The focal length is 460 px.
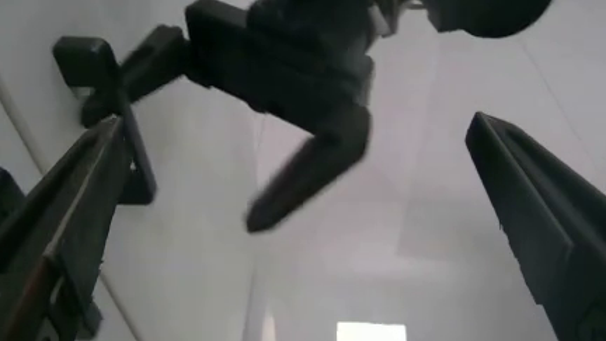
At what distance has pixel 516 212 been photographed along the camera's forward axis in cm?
10.8

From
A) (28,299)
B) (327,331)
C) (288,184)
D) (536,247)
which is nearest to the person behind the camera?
(28,299)

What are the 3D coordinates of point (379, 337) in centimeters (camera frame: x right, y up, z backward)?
(12.2, -27.4, -77.1)

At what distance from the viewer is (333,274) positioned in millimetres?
846

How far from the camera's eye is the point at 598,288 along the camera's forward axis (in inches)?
3.34

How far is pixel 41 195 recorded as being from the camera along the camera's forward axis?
92 millimetres

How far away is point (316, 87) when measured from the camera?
8.11 inches

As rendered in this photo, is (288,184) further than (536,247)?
Yes

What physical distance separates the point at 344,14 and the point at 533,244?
0.459 feet

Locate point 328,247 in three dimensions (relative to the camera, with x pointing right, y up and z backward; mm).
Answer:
(45, -146, -879)

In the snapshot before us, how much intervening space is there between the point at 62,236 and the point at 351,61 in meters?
0.15

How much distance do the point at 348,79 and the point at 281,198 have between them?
67 millimetres

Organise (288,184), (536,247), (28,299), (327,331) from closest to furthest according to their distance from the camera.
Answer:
1. (28,299)
2. (536,247)
3. (288,184)
4. (327,331)

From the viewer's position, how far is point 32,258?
0.08m

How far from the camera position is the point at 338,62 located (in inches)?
8.03

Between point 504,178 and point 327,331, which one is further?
point 327,331

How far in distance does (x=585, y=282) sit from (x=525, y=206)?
0.02m

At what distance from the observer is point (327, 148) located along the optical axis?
188 millimetres

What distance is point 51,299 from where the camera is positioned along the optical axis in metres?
0.08

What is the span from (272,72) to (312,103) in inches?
0.99

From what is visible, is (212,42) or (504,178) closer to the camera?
(504,178)

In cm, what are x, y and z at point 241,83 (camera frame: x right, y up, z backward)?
(-3.2, 4.4, -22.9)

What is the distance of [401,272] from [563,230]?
0.80m
